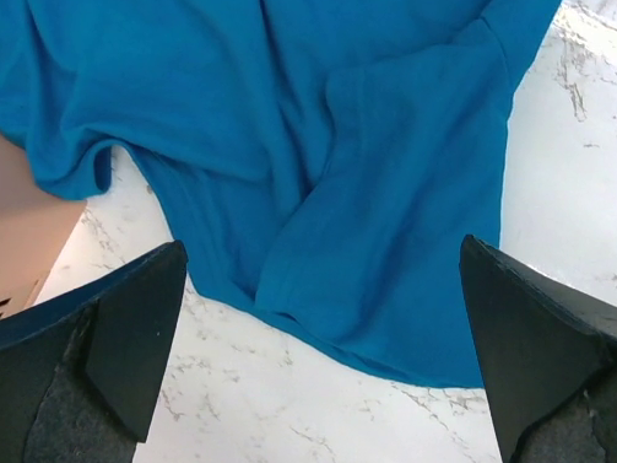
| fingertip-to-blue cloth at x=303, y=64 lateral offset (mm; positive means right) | -10 |
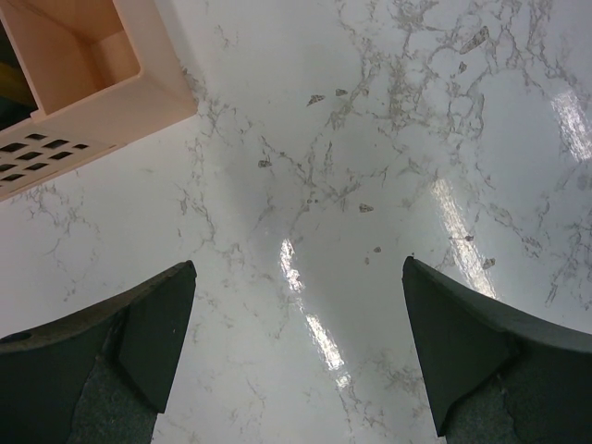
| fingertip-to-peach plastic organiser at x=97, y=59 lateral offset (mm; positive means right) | -157 |
